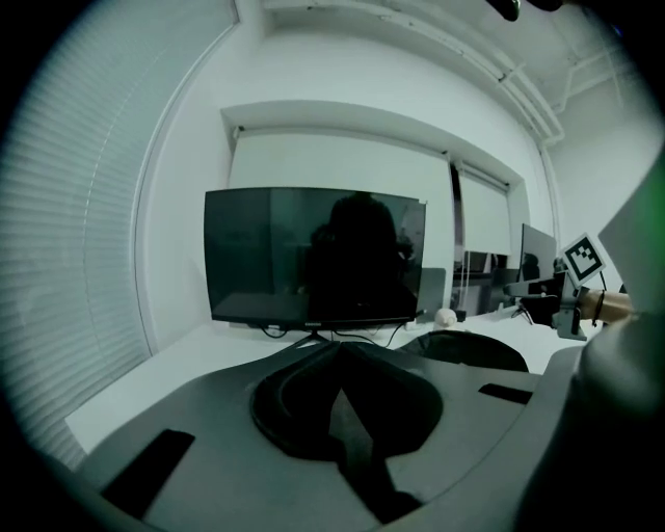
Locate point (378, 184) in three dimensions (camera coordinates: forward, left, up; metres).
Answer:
(0.731, -0.221, 0.411)

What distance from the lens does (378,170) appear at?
727mm

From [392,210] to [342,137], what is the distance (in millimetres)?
627

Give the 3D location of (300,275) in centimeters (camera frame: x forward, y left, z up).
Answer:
(38.9, 8.7, -2.7)

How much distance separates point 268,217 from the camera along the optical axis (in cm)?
36.1

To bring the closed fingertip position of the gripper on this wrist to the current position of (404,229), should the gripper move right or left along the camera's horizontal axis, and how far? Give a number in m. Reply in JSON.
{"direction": "right", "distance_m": 0.179}

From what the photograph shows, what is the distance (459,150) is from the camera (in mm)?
712

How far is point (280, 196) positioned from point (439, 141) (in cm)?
100.9

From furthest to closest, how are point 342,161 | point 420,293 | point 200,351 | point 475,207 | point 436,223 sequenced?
point 475,207 → point 436,223 → point 342,161 → point 420,293 → point 200,351

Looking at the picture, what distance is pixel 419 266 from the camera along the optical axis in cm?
41.7

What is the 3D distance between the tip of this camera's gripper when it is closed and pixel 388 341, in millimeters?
486

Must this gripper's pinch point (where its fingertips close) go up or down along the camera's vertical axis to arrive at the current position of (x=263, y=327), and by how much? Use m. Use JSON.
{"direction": "down", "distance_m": 0.136}

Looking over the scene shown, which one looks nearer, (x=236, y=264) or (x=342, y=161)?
(x=236, y=264)

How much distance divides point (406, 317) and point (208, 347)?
0.63 metres

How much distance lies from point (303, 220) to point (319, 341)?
37.9 cm

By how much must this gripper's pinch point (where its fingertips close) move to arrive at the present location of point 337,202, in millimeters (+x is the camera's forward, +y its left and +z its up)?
(261, 3, 209)

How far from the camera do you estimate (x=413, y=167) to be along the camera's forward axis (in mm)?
747

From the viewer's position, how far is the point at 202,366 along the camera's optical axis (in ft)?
0.99

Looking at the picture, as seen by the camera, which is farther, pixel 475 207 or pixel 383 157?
pixel 475 207

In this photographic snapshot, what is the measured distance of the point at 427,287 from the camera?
0.58 metres

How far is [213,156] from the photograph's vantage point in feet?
1.78

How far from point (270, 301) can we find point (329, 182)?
1.987ft

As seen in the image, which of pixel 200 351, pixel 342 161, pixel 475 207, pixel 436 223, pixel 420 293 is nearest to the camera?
pixel 200 351

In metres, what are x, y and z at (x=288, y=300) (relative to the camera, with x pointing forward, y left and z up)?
(0.396, 0.123, -0.093)

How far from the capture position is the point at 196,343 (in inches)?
15.49

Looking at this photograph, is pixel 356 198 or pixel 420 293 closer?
pixel 356 198

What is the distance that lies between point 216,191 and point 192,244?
1.086 ft
